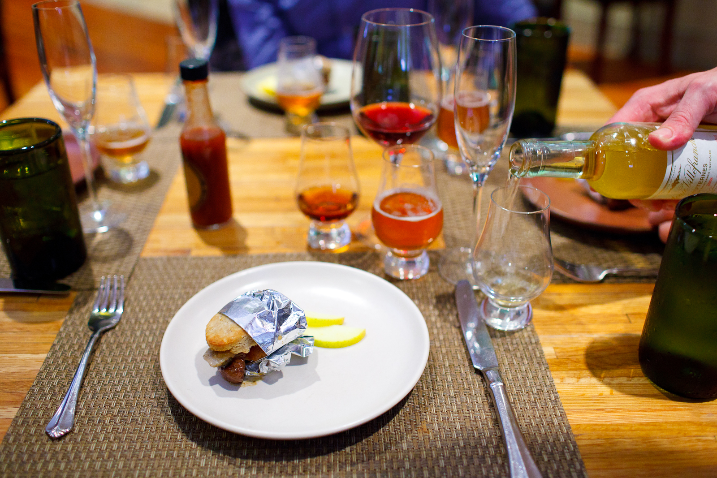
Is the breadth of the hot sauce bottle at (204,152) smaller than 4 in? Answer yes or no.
yes

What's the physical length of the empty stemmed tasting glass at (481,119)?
around 21.9 cm

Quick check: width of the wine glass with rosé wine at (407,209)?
around 6.1 cm

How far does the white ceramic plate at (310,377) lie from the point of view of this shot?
around 54.1 cm

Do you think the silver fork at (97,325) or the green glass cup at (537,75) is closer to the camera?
the silver fork

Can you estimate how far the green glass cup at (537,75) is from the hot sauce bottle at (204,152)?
around 39.6 cm

